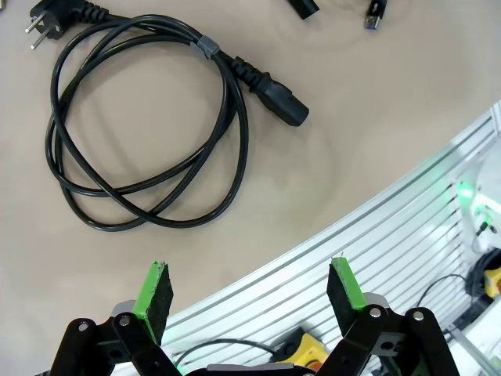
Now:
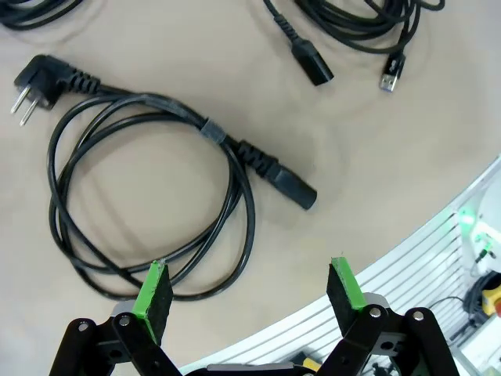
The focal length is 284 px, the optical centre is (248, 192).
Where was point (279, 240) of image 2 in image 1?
[271, 165]
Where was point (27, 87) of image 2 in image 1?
[42, 14]
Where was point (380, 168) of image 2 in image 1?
[370, 100]
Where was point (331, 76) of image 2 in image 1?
[317, 8]
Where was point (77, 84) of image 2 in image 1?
[87, 13]
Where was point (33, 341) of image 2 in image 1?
[16, 291]
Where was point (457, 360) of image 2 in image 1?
[462, 347]
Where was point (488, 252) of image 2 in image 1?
[488, 226]
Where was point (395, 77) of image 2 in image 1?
[378, 17]
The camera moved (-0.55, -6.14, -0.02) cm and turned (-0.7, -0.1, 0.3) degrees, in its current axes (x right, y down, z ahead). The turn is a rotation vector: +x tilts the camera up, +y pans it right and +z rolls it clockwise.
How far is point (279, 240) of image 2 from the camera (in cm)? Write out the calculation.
In image 1: (271, 165)
Lens distortion: small
Without the rotation = (271, 165) rotated by (0.7, 0.1, -0.3) degrees = (271, 161)
Shift in y = 161 - 240 = -79 px
Pixels from centre = 161 - 192 = -31 px
Depth = (focal length × move down - pixels from centre × move ahead) / shift = (284 × (-6.14) - (-31) × (-0.02)) / (-79) = (-1743.76 - 0.62) / (-79) = -1744.38 / (-79) = 22.1 cm
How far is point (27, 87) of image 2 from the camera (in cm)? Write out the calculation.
In image 1: (42, 14)
Lens distortion: too large to triangulate
Depth ≈ 13.2 cm
